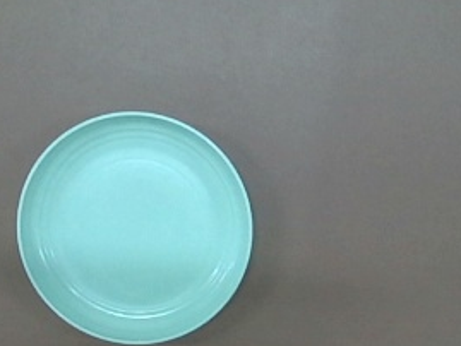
Is the green plate at column 136, row 216's width bigger than 32 centimetres? Reply YES or NO. Answer: NO
Please tell me the depth of the green plate at column 136, row 216 as seen from the camera. Report lengths in cm. Number only. Answer: 57.8
